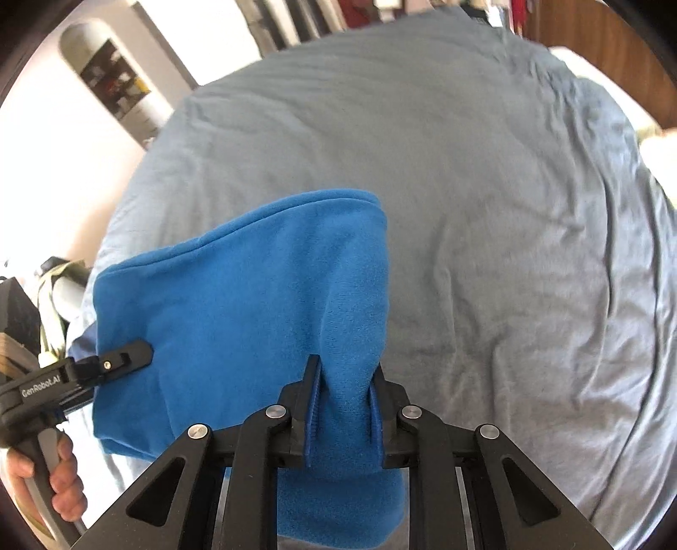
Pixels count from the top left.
Q: Find the distance between the point at (217,239) and the camera. Use millimeters.
A: 155 mm.
Q: distance camera the point at (418,360)
Use millimeters.
A: 232 mm.
Q: Camera distance of the point at (353,437) (millimeters)?
A: 105 mm.
Q: in the picture how much farther away the point at (232,150) is than the point at (398,334)
Use millimeters.
A: 212 mm.
Q: Camera-to-point at (402,211) range (millimeters)?
A: 294 mm.
Q: Estimate depth: the point at (308,493). Use millimeters.
A: 91 mm.
